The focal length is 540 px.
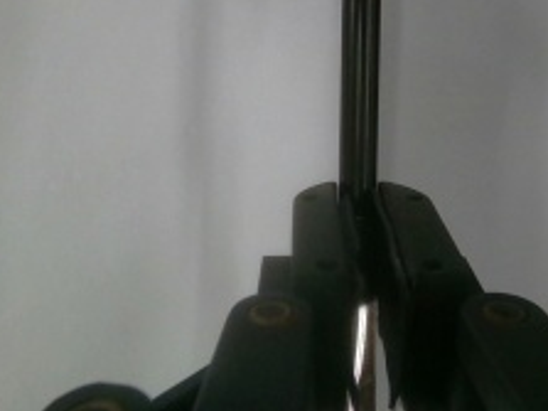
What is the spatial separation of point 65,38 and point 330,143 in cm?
8.7

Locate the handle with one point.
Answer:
(360, 47)

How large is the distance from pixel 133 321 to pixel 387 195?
9.4 centimetres

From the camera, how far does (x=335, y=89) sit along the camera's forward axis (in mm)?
165

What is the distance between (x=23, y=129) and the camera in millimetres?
164

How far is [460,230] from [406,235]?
8.5cm

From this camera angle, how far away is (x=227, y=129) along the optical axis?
0.539ft

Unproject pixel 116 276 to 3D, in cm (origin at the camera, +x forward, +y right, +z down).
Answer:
(16.3, -4.7, 2.1)

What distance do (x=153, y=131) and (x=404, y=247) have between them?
0.335 feet

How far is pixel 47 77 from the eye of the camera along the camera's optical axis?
0.164 metres

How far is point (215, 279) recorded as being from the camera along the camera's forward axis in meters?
0.163

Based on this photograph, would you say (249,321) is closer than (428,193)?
Yes

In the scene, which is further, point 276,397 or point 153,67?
point 153,67

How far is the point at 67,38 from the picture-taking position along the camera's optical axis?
0.539ft

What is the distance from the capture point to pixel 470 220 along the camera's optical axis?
6.46 inches

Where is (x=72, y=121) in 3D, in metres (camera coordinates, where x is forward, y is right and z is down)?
(0.164, -0.060, -0.025)

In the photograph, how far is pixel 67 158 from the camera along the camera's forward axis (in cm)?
16.4
